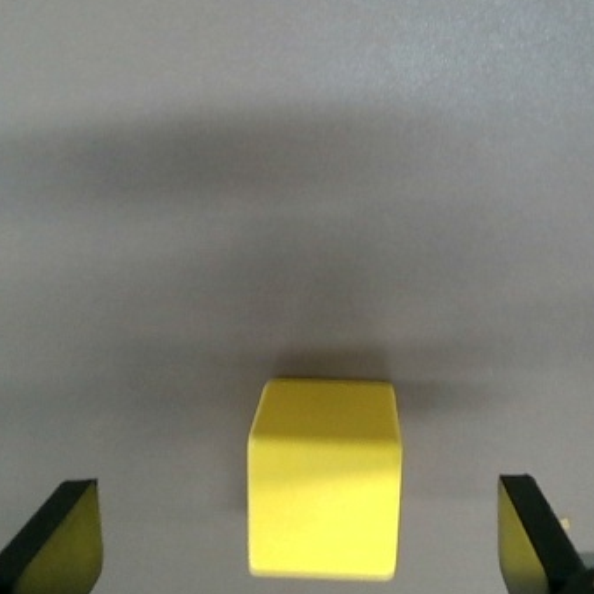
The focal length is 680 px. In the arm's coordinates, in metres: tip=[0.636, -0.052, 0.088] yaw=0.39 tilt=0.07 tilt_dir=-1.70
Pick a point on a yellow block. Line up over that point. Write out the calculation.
Yellow block: pixel (326, 440)
Spot straight below the gripper: (321, 359)
Error right in the picture ≈ 0.004 m
Error up in the picture ≈ -0.011 m
Picture right, in the arm's axes = (cos(yaw), sin(yaw)) = (cos(0.39), sin(0.39)) = (0.925, 0.380)
Picture up, in the arm's axes = (-sin(yaw), cos(yaw)) = (-0.380, 0.925)
Move = error right · picture right + error up · picture up = 0.004 · (0.925, 0.380) + (-0.011) · (-0.380, 0.925) = (0.008, -0.009) m
Target = tip + move = (0.636, -0.052) + (0.008, -0.009) = (0.644, -0.061) m
Distance to move = √(0.008² + (-0.009)²) = 0.012 m
Lined up already (within 0.02 m)? 0.012 < 0.02, so yes
